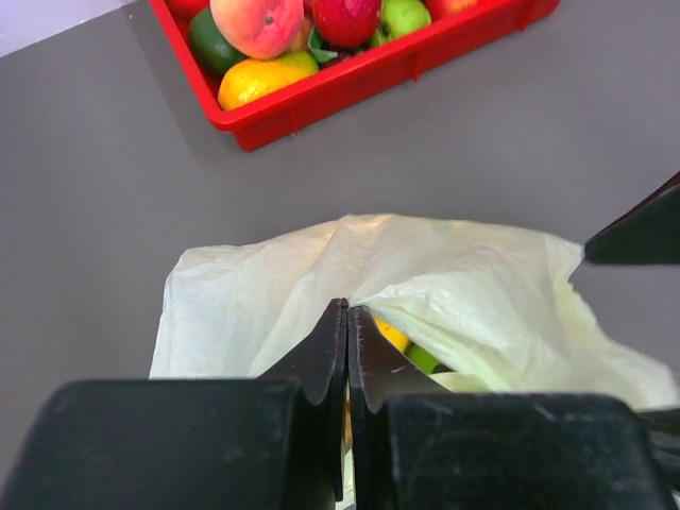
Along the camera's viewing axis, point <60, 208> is 42 cm out.
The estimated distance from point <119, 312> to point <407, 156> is 32 cm.
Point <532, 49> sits 47 cm from the camera.
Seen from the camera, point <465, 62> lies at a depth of 47 cm.
